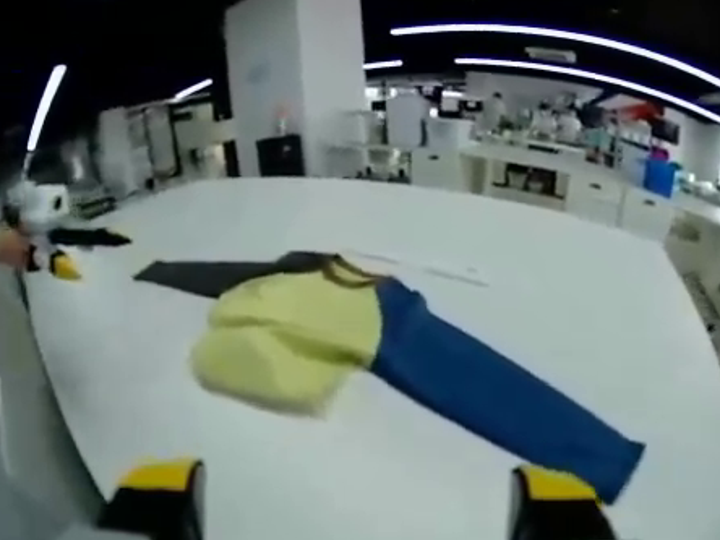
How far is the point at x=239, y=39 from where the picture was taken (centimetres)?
The point at x=239, y=39 sits about 270.8 cm away.

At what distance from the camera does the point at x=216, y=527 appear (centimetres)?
Maybe 20.0 cm.

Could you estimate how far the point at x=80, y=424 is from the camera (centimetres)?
Around 28.2 cm.

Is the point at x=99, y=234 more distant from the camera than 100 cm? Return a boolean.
false

